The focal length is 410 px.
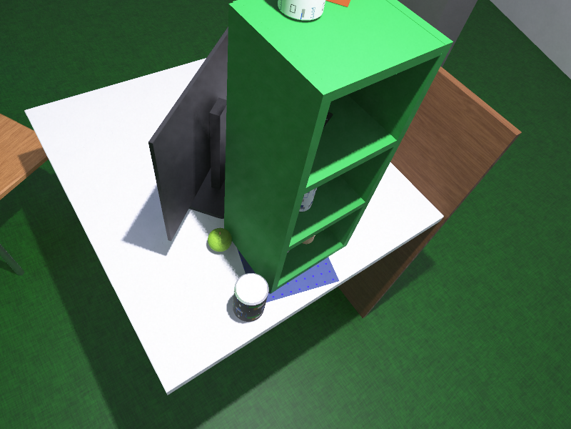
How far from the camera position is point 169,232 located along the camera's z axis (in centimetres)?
89.9

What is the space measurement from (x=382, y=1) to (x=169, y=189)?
0.504m

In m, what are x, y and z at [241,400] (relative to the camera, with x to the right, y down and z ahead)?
(-0.174, 0.737, 1.620)

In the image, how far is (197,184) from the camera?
991 mm

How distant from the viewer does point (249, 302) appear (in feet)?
2.797

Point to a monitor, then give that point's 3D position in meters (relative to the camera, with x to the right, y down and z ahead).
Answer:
(194, 144), at (-0.195, -0.149, 0.877)

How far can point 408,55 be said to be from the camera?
56.1cm

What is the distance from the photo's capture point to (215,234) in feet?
3.264

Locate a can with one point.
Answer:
(250,297)

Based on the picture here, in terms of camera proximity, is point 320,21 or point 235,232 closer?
point 320,21

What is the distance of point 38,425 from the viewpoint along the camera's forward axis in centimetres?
148.4

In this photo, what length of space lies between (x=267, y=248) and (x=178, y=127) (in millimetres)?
303

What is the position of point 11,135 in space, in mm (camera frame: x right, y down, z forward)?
(-1082, -312, 1617)

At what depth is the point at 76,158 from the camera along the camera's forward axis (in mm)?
1131

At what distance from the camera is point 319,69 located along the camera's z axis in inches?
20.35

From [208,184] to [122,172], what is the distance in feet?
0.779

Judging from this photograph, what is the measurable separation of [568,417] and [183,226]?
1.840m

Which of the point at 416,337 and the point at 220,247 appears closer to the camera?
the point at 220,247

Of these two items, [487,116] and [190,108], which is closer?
[190,108]
